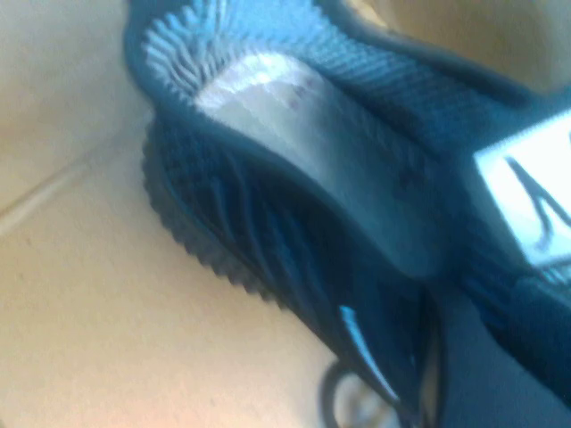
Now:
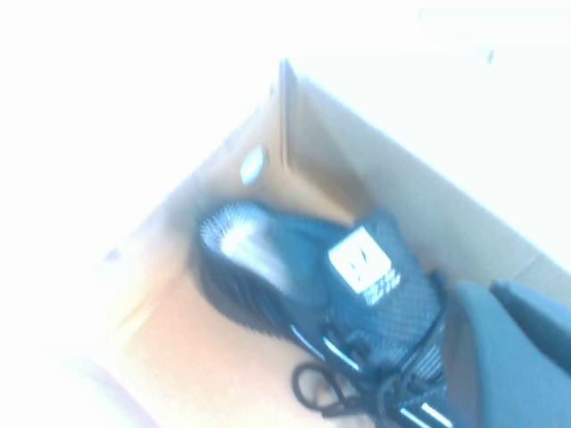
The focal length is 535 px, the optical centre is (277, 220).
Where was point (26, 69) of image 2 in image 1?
out of view
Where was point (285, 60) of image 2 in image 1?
out of view
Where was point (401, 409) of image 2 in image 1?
out of view
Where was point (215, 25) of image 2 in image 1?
out of view
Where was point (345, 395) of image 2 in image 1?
out of view
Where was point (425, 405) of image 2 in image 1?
out of view
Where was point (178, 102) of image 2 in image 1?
out of view
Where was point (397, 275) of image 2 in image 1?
out of view
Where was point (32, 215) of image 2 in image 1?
out of view
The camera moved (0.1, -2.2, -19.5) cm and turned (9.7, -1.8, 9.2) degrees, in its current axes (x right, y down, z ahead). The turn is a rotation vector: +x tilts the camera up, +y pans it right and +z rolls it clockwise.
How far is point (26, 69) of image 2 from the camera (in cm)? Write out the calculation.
Match in image 1: out of view, so can't triangulate
Depth ≈ 49.2 cm
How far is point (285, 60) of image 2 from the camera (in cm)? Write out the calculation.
Match in image 1: out of view, so can't triangulate
Depth ≈ 32.5 cm
